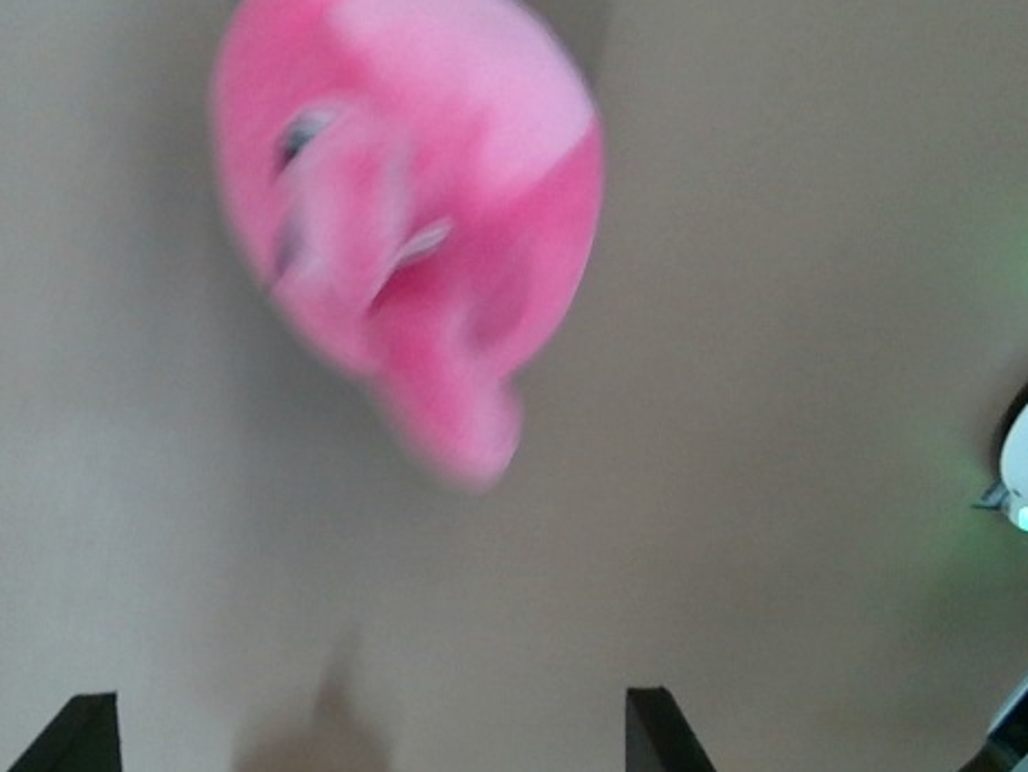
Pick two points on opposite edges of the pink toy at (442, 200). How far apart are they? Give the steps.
True size ≈ 17.4 cm
Opposite edges: (245, 0), (558, 319)
Size in pixels = √((558 - 245)² + (319 - 0)²) = 447 px
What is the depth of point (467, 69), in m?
0.29
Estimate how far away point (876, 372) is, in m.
0.56
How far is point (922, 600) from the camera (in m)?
0.71
